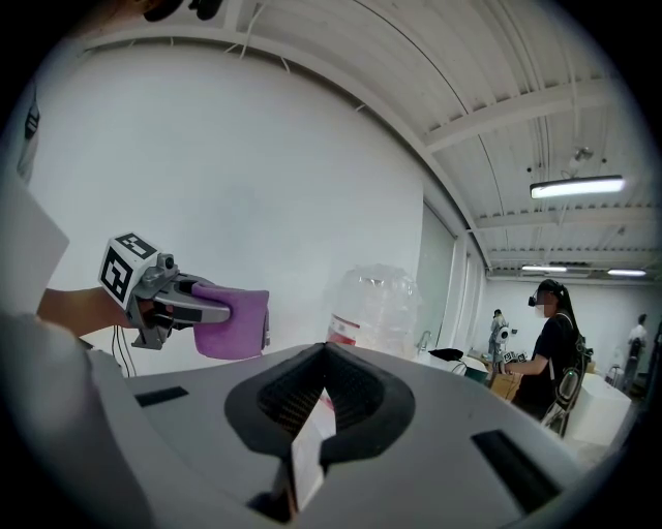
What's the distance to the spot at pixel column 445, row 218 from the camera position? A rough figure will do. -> 199 centimetres from the camera.
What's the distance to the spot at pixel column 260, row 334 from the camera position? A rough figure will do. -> 24 centimetres from the camera.
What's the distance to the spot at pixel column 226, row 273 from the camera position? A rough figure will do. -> 60 centimetres from the camera.
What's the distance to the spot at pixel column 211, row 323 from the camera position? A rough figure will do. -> 20 centimetres from the camera.
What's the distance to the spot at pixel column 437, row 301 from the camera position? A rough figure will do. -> 194 centimetres from the camera.
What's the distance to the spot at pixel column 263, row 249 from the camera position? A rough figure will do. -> 68 centimetres from the camera.
